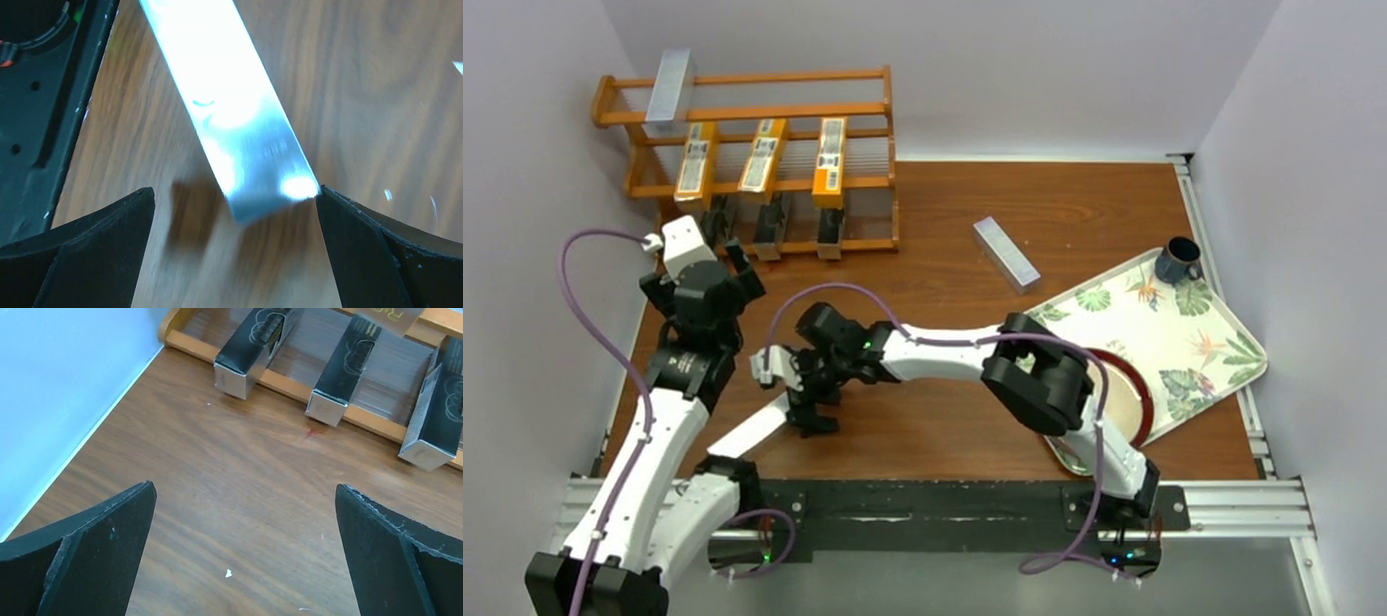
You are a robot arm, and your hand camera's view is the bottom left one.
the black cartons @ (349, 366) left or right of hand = right
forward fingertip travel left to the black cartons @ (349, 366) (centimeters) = 22
